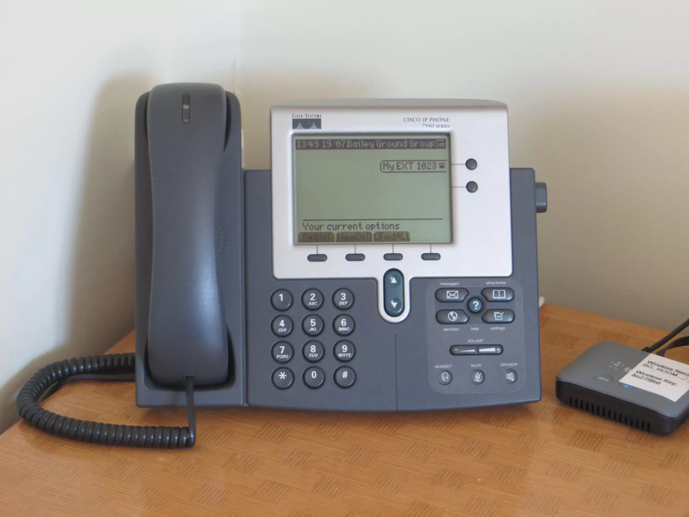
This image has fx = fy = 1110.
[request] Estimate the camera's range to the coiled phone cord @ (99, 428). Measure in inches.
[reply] 26.8 inches
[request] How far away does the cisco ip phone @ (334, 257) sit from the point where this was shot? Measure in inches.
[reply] 28.6 inches
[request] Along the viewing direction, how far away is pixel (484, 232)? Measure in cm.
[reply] 73.0 centimeters
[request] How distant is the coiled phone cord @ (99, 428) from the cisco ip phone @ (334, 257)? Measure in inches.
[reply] 7.2 inches
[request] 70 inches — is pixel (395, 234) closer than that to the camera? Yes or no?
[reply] yes
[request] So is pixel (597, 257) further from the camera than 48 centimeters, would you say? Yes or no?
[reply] yes
